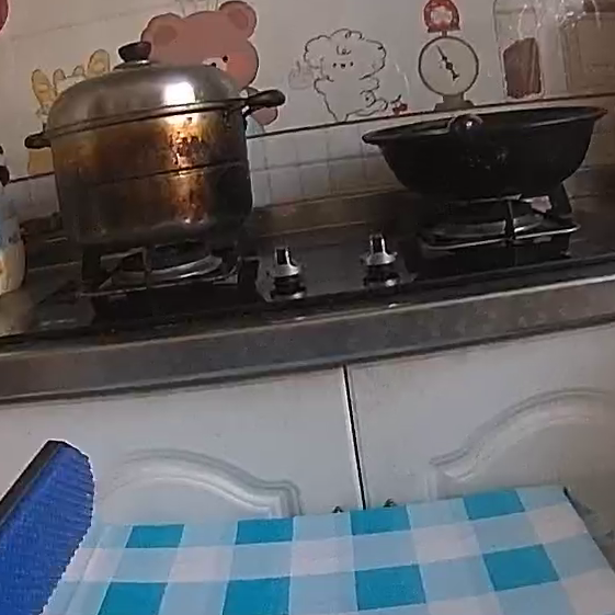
<question>Need to know how long the black wok is before moving on. [inches] Leave out the unit.</question>
<answer>9.8</answer>
<question>How far does the steel pot @ (148, 151) lie from the point of view of this shot, in inches? Leave out the unit.</question>
<answer>28.6</answer>
<question>Estimate how far the black wok @ (508, 151) lies from the steel pot @ (148, 151) in the physical scene. [inches] Leave out the unit.</question>
<answer>16.0</answer>
